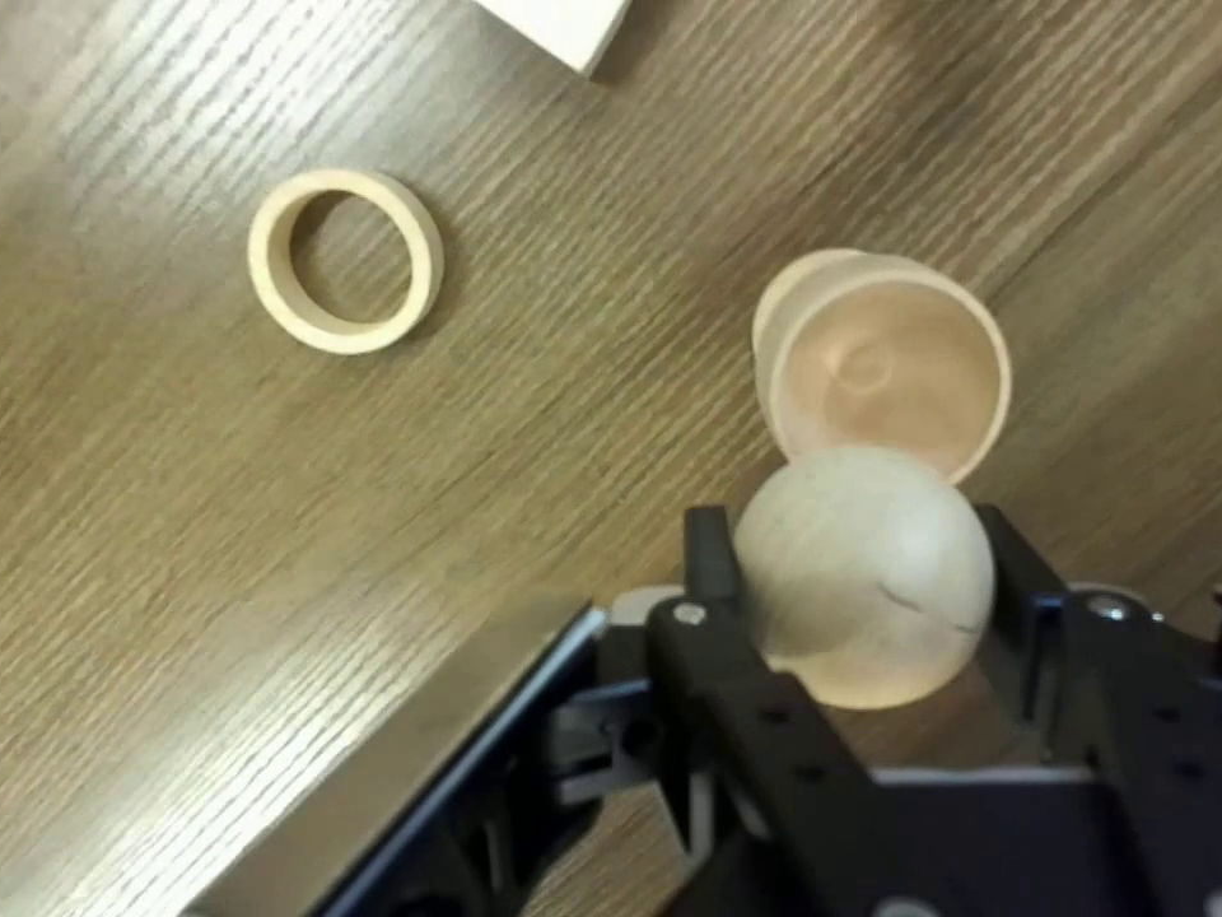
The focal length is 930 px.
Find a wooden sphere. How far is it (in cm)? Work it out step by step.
Location: (864, 573)
Edge pixels: (842, 446), (895, 707)
Size in the image = √((895 − 842)² + (707 − 446)²) = 266 px
Real size ≈ 4.2 cm
Depth = focal length × real size ÷ size in the image = 930 × 4.2 ÷ 266 = 14.7 cm
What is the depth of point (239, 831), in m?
0.28
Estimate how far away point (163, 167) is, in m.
0.22
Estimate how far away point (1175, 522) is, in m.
0.25
